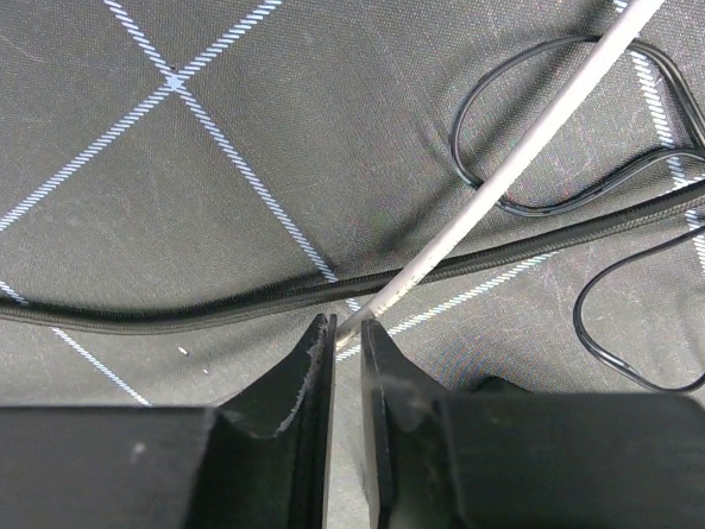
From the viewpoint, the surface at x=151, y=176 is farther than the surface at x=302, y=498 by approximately 8.2cm.
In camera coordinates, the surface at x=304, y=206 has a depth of 14.9cm.
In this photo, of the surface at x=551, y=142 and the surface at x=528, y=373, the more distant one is the surface at x=528, y=373.
